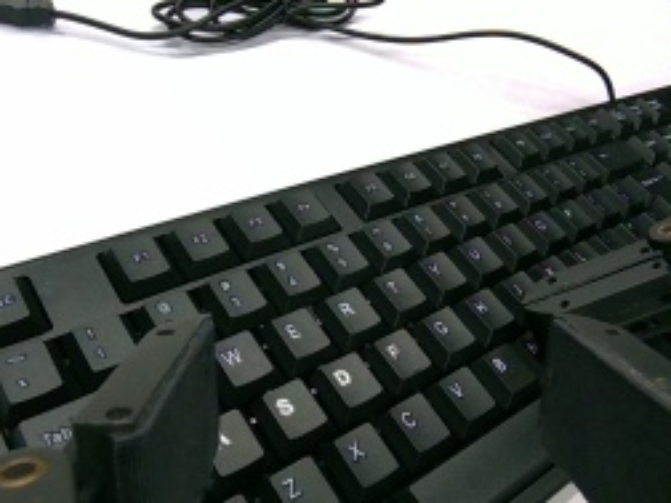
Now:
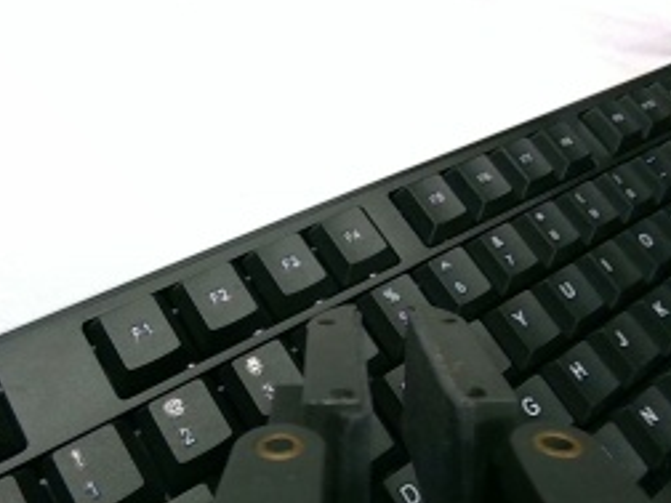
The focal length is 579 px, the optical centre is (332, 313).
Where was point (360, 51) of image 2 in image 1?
[320, 101]
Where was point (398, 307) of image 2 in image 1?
[337, 255]
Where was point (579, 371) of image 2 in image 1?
[481, 307]
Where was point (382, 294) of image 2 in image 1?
[326, 247]
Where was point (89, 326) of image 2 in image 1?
[102, 255]
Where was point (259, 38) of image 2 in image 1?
[239, 89]
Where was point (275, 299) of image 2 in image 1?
[243, 246]
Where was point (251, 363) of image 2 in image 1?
[224, 284]
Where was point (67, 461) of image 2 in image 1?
[84, 336]
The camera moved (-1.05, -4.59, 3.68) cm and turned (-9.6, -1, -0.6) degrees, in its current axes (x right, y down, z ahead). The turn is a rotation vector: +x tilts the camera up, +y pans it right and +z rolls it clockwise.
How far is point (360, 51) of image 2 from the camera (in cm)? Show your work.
In image 1: (320, 101)
Lens distortion: small
With the camera's turn undone = (320, 101) rotated by (9.6, 1, 0.6) degrees = (333, -17)
Disparity in y = -17 - 51 = -68 px
Pixels from centre = -17 - 313 = -330 px
Depth = (focal length * move down - pixels from centre * move ahead) / disparity = (579 * (-4.59) - (-330) * 3.68) / (-68) = (-2657.61 - (-1214.4)) / (-68) = -1443.21 / (-68) = 21.2 cm
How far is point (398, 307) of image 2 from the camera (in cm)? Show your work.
In image 1: (337, 255)
Lens distortion: small
With the camera's turn undone = (337, 255) rotated by (9.6, 1, 0.6) degrees = (349, 154)
Disparity in y = 154 - 307 = -153 px
Pixels from centre = 154 - 313 = -159 px
Depth = (focal length * move down - pixels from centre * move ahead) / disparity = (579 * (-4.59) - (-159) * 3.68) / (-153) = (-2657.61 - (-585.12)) / (-153) = -2072.49 / (-153) = 13.5 cm
